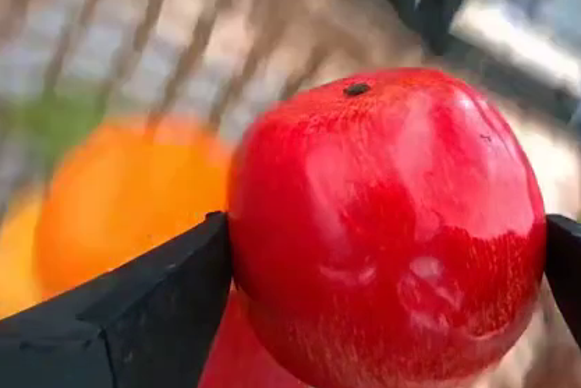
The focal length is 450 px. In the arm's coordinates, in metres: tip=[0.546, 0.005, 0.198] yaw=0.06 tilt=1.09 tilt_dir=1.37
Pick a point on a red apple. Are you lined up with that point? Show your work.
Red apple: pixel (388, 228)
Where the gripper would land if lowered straight down: (394, 229)
Offset right in the image ≈ -0.015 m
Offset up in the image ≈ -0.014 m
Image right, in the arm's axes = (cos(yaw), sin(yaw)) = (cos(0.06), sin(0.06)) = (0.998, 0.060)
Image up, in the arm's axes = (-sin(yaw), cos(yaw)) = (-0.060, 0.998)
Move = offset right · image right + offset up · image up = -0.015 · (0.998, 0.060) + (-0.014) · (-0.060, 0.998) = (-0.014, -0.015) m
Target = tip + move = (0.546, 0.005) + (-0.014, -0.015) = (0.532, -0.010) m
Length of the move = √((-0.014)² + (-0.015)²) = 0.021 m
Lined up (within 0.02 m)? 0.021 ≥ 0.02, so no
